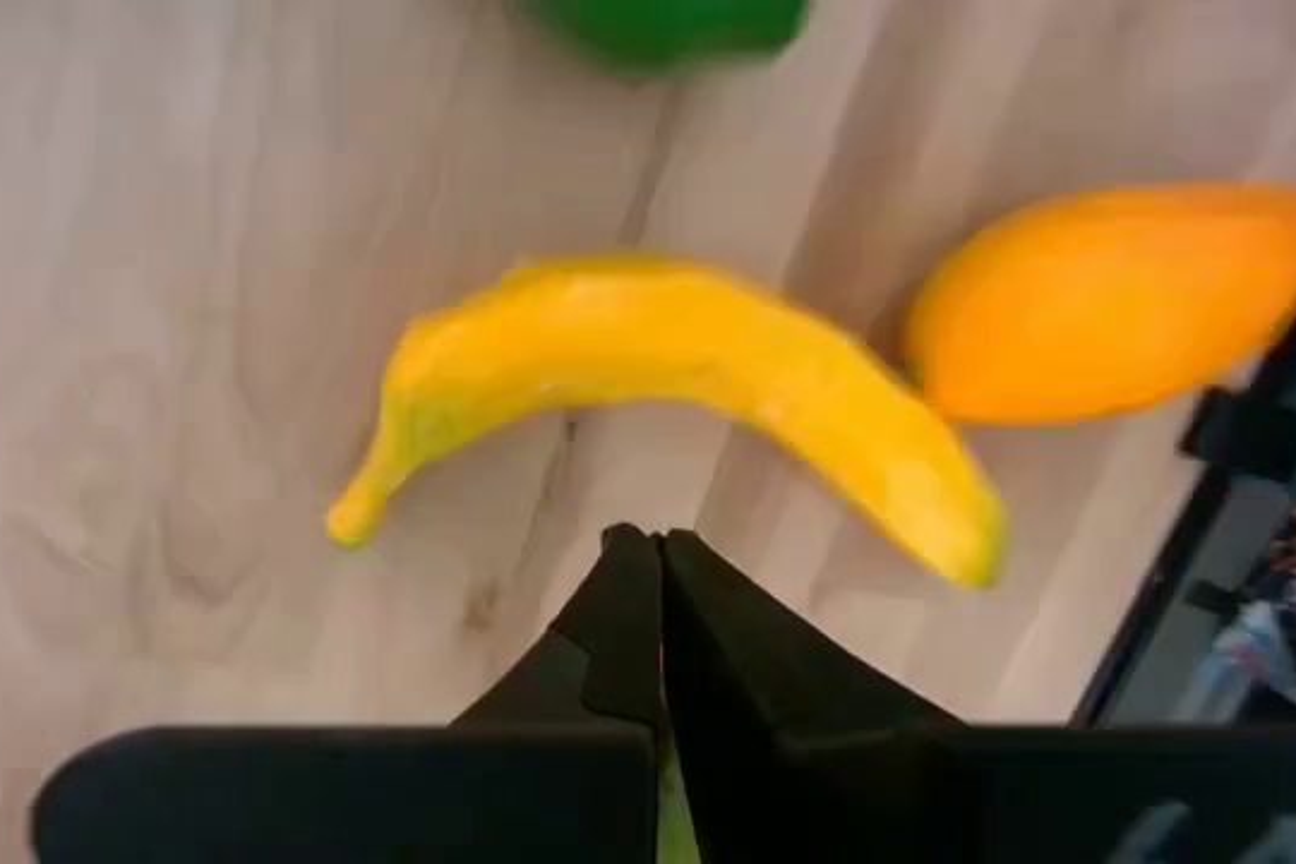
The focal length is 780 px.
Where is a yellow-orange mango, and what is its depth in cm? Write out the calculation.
Position in the image: (1117, 301)
Edge pixels: (1113, 194), (1141, 408)
Span in pixels = sqrt((1141 - 1113)^2 + (408 - 194)^2) = 216 px
Actual span: about 5.3 cm
Depth = focal length * actual span / span in pixels = 780 * 5.3 / 216 = 19.1 cm
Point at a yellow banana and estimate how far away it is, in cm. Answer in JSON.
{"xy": [675, 387], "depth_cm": 17.1}
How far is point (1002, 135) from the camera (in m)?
0.210
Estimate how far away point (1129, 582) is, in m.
0.278
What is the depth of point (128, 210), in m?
0.161
